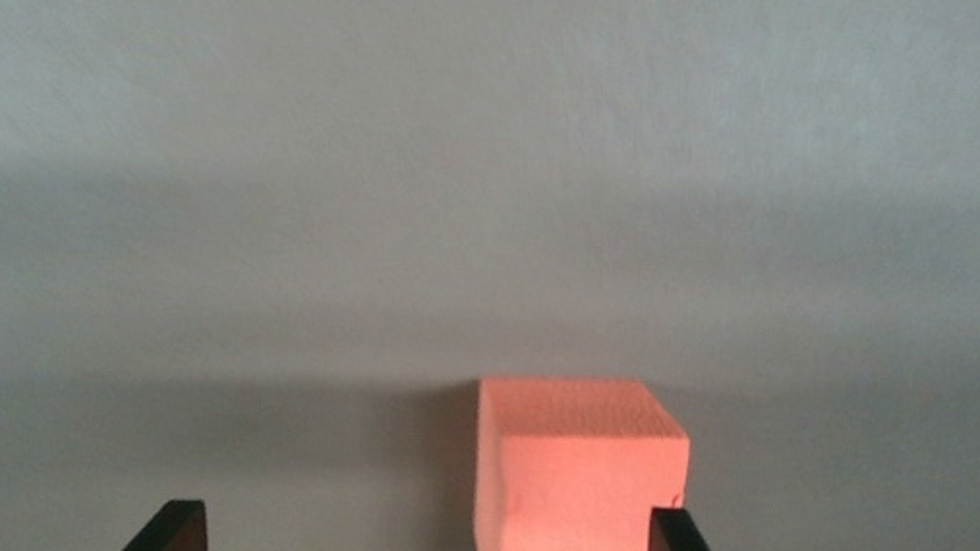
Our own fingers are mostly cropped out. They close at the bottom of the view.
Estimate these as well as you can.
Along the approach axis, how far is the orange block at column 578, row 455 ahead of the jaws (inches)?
2.2 inches

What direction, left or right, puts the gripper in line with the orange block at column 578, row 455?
right

